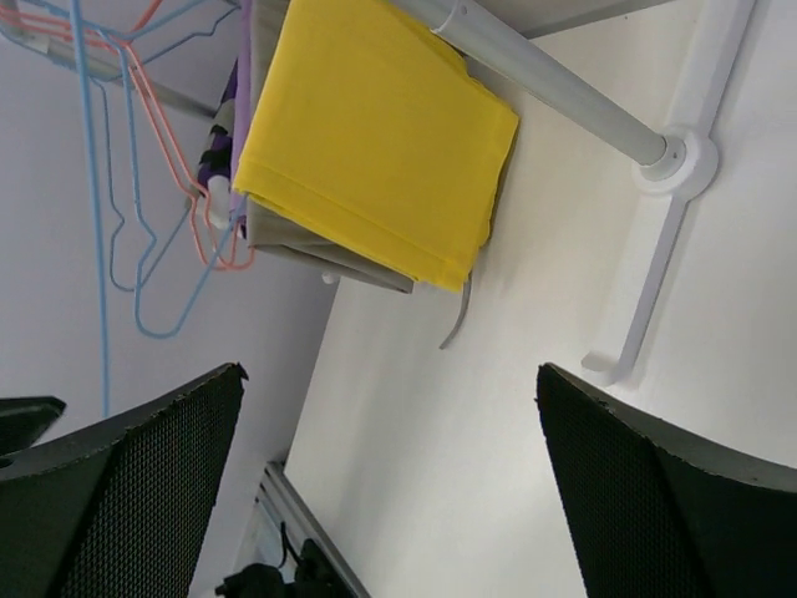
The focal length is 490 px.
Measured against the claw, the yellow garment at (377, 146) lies left.
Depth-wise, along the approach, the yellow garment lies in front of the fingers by 0.33 metres.
